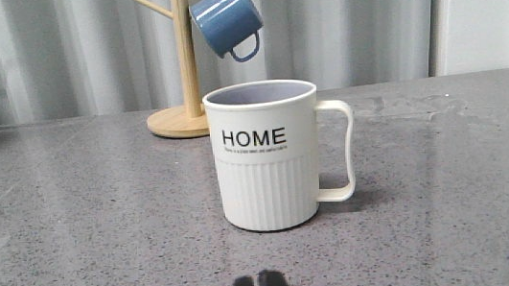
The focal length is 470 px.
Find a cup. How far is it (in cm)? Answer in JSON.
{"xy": [262, 121], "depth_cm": 28.6}
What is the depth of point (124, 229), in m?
0.36
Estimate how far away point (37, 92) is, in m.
0.73
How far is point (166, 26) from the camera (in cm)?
68.8
